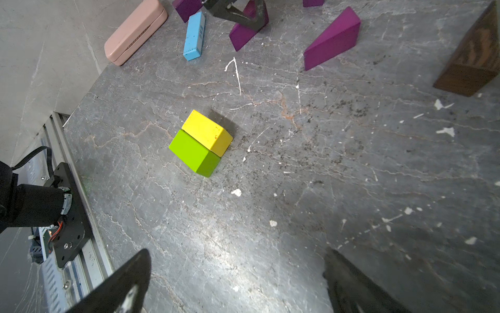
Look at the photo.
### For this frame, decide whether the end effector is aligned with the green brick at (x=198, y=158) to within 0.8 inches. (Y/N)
N

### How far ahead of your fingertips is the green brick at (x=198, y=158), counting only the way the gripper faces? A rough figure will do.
Approximately 12 centimeters.

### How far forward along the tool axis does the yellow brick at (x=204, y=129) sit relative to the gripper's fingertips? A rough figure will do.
14 centimeters forward.

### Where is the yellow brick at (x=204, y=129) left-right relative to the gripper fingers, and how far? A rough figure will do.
My estimate is 5 centimeters left.

